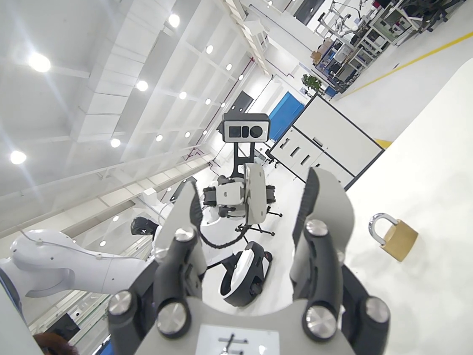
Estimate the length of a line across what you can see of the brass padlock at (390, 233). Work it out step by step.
Real size ≈ 4.3 cm
Endpoints: (381, 247), (401, 220)
Size in pixels = √((401 − 381)² + (247 − 220)²) = 34 px
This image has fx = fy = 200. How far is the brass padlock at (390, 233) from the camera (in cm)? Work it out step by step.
Depth = focal length × real size ÷ size in pixels = 200 × 4.3 ÷ 34 = 25.3 cm
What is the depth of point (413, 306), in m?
0.20
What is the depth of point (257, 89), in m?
6.14
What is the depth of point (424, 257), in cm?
22.8
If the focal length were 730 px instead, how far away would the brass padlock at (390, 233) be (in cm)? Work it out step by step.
Depth = focal length × real size ÷ size in pixels = 730 × 4.3 ÷ 34 = 92.3 cm
